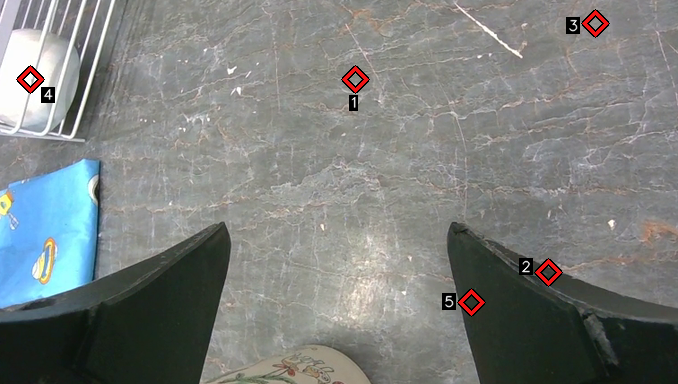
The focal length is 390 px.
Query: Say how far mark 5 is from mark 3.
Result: 22.4 centimeters
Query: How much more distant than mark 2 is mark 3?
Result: 15.0 centimeters
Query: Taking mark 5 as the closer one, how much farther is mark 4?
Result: 24.7 centimeters
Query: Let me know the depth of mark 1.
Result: 31.2 centimeters
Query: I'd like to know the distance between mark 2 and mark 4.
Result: 46.4 centimeters
